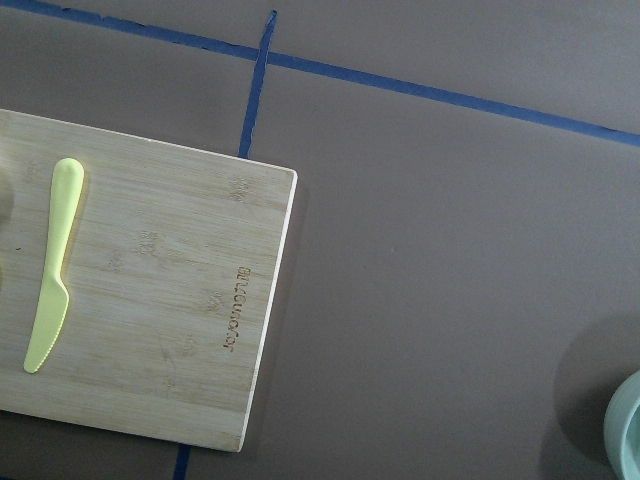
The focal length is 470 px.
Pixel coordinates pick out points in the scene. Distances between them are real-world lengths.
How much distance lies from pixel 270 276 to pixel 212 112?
0.144 m

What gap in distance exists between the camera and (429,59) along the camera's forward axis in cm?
39.2

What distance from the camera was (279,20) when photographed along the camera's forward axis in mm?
385

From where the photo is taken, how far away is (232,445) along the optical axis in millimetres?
385

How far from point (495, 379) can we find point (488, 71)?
0.265 metres

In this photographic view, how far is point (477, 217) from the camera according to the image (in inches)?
15.70

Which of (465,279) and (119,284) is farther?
(465,279)

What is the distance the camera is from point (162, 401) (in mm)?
381

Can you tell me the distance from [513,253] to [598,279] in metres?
0.080

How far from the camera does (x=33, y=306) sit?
1.223 ft

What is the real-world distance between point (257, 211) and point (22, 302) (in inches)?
7.95

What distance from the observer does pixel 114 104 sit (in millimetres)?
382

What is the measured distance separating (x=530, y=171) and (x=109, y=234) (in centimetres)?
35.4

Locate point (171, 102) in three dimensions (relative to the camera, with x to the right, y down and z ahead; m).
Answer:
(-0.123, -0.116, 0.384)

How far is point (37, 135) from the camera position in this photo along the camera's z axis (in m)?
0.367

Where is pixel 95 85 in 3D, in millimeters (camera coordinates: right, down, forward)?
(-185, -129, 381)

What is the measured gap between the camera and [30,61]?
37.8 centimetres

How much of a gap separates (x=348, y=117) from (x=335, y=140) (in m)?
0.022

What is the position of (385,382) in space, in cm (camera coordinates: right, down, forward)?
(5.6, 12.0, 40.1)

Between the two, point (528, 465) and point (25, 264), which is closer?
point (25, 264)

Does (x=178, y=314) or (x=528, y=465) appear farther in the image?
(x=528, y=465)
